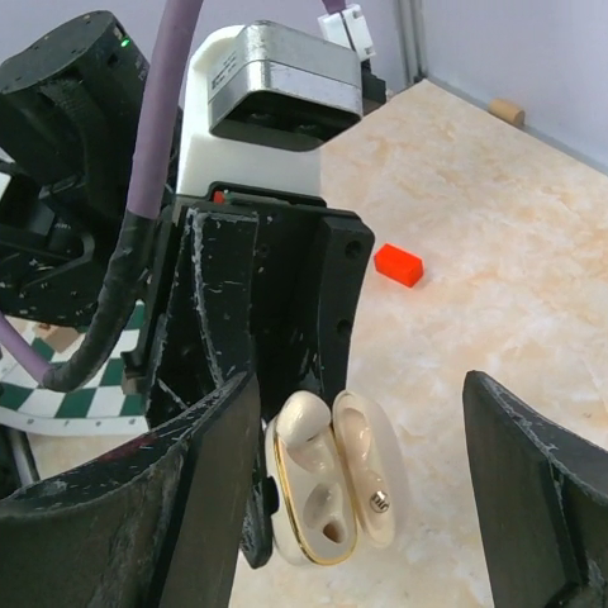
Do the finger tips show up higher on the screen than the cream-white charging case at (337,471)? yes
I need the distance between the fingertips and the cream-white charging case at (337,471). around 53 mm
